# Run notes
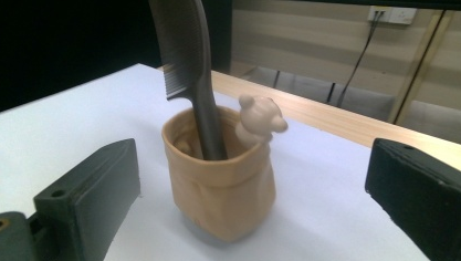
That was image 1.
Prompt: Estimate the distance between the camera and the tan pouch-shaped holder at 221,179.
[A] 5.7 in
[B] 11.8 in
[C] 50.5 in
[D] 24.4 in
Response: A

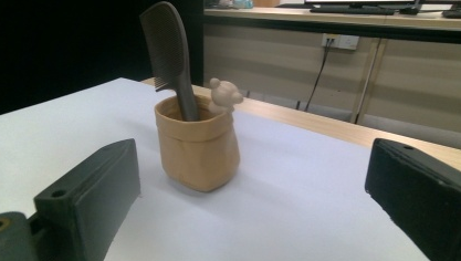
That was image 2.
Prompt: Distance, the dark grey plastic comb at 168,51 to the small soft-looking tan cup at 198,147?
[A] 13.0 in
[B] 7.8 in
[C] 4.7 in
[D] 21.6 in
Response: C

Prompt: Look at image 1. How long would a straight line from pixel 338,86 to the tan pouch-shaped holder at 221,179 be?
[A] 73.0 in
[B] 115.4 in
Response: A

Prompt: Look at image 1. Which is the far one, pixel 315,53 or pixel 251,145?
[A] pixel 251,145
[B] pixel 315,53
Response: B

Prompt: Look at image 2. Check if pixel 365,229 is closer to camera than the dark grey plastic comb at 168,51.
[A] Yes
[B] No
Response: A

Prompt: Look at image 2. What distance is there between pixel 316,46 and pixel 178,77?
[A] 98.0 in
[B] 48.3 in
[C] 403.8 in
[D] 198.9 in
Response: B

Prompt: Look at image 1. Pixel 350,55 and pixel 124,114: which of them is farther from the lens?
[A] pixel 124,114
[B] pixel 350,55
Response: B

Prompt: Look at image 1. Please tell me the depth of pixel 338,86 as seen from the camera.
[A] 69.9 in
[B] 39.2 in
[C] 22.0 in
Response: A

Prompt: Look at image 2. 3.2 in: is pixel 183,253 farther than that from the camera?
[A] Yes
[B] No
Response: A

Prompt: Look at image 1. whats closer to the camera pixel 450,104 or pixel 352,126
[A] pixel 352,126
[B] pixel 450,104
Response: A

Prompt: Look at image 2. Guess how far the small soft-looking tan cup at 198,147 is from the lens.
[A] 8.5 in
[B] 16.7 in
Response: A

